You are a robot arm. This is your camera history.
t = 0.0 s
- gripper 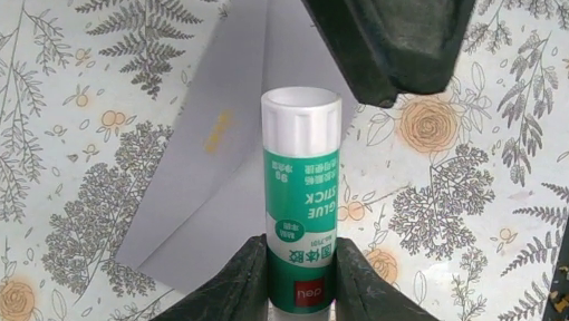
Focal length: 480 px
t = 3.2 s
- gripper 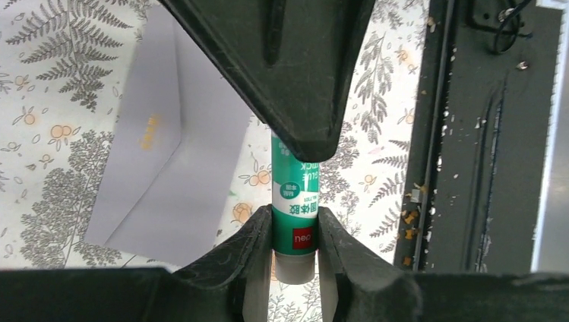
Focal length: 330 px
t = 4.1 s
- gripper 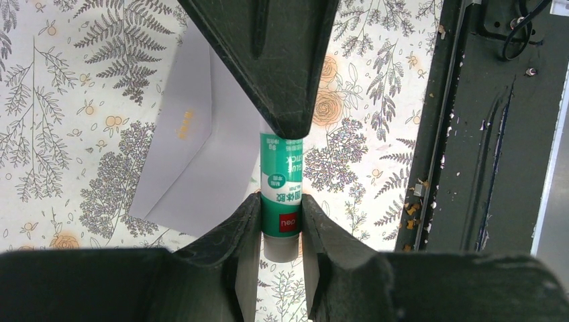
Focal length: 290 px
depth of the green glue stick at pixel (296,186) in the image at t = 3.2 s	12.5 cm.
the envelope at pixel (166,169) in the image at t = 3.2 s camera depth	30.0 cm.
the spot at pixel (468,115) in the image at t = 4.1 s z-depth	31.5 cm.
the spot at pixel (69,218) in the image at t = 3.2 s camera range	29.3 cm.
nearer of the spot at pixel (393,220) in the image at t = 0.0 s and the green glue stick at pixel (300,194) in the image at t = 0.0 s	The green glue stick at pixel (300,194) in the image at t = 0.0 s.
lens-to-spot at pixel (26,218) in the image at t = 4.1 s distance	29.7 cm.
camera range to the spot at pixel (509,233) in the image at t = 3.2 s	32.5 cm.
